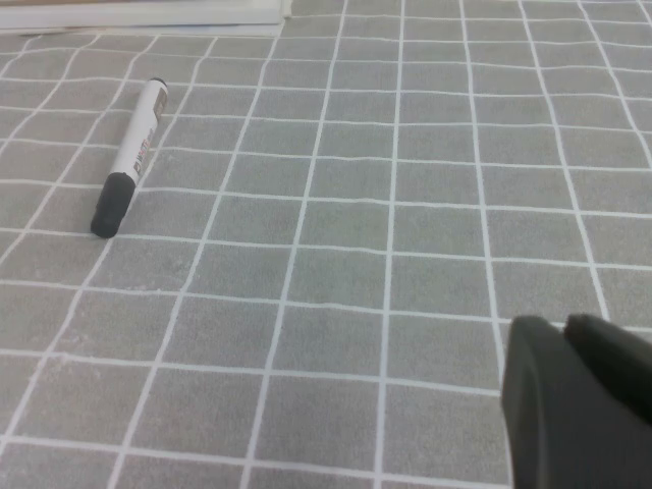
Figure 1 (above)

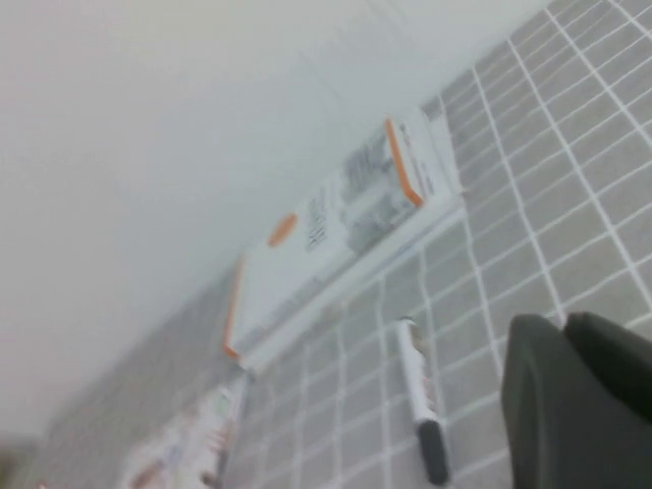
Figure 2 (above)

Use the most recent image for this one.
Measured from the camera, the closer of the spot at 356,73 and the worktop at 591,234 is the worktop at 591,234.
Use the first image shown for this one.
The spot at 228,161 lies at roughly 0.367 m from the camera.
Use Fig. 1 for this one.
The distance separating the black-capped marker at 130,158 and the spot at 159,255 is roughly 0.073 m.
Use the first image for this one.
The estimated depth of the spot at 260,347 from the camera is 0.267 m.
